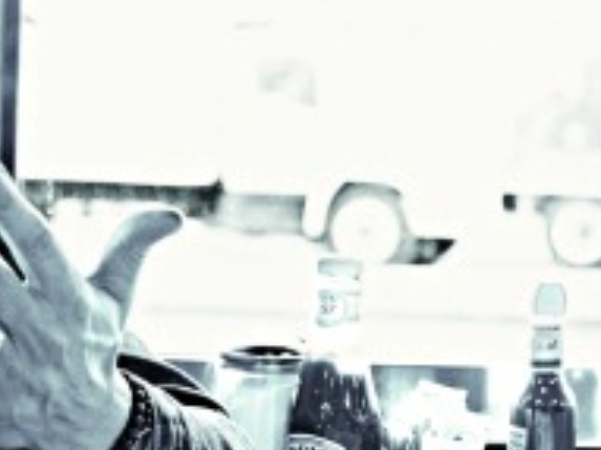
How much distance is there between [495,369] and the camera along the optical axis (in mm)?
2305

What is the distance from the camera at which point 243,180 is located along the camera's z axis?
2.43 m

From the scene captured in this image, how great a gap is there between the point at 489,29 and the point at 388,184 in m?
0.21

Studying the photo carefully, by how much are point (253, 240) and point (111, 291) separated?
0.78 m

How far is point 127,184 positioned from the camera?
2422 mm

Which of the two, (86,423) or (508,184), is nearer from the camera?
(86,423)

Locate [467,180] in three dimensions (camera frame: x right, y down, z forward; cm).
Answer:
(19, -5, 243)

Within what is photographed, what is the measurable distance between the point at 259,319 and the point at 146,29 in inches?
14.2

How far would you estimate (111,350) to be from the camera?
1.62 meters

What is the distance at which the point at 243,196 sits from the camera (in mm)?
2430

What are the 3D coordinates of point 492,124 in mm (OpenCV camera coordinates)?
(217, -115, 2419)

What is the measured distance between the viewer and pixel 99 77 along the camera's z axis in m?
2.40

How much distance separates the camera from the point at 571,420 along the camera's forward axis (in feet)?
6.42

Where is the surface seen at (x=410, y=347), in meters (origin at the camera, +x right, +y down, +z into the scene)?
(0.12, 0.14, 2.40)

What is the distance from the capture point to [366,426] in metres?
1.95

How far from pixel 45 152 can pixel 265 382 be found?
1.84 feet

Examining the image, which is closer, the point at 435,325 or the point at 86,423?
the point at 86,423

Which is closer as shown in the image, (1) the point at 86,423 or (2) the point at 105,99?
(1) the point at 86,423

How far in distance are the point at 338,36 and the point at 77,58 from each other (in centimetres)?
30

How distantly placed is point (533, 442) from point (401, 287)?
1.66 feet

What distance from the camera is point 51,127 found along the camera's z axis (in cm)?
239
